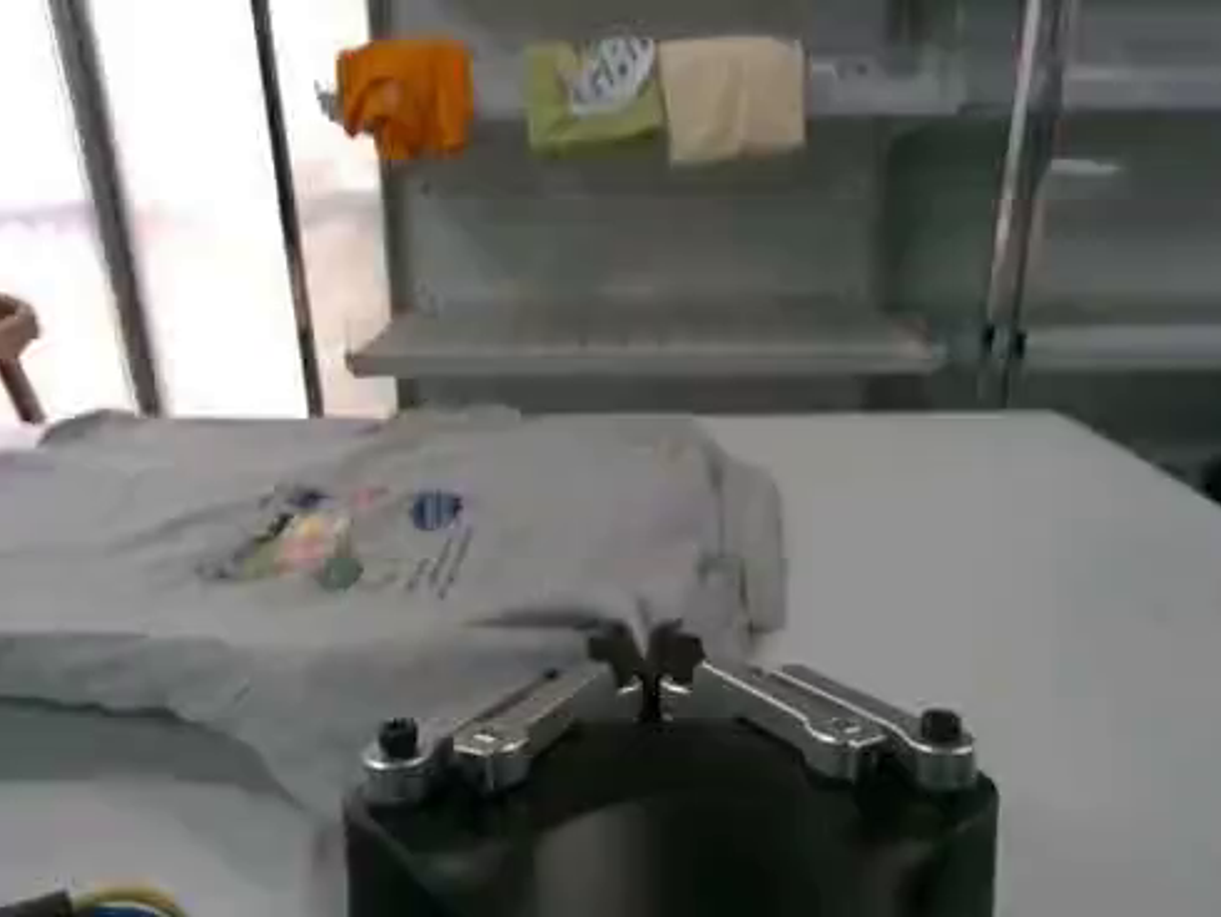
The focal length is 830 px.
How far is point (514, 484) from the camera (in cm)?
56.7
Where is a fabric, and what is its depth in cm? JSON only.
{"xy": [404, 83], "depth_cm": 111.2}
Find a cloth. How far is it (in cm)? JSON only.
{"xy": [731, 78], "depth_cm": 111.5}
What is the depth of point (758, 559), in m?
0.449
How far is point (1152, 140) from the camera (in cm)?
147.7
